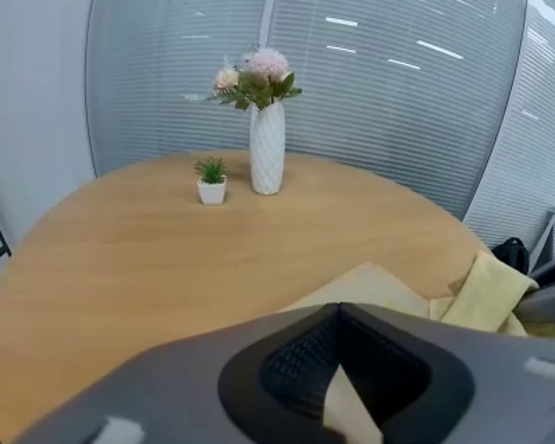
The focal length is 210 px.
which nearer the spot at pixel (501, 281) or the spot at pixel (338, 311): spot at pixel (338, 311)
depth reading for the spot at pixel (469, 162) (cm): 67.0
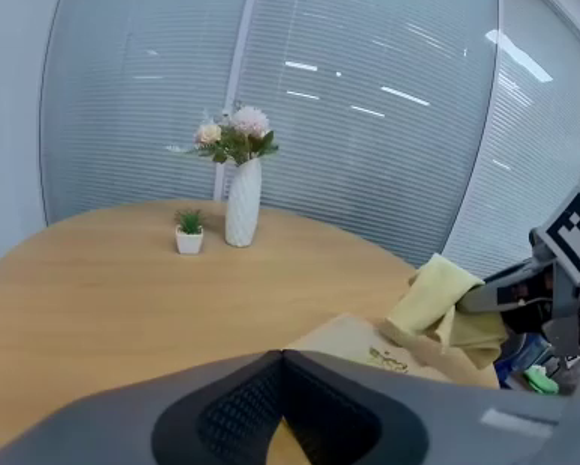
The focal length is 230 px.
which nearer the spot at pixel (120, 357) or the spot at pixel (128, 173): spot at pixel (120, 357)
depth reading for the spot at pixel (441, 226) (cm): 97.7
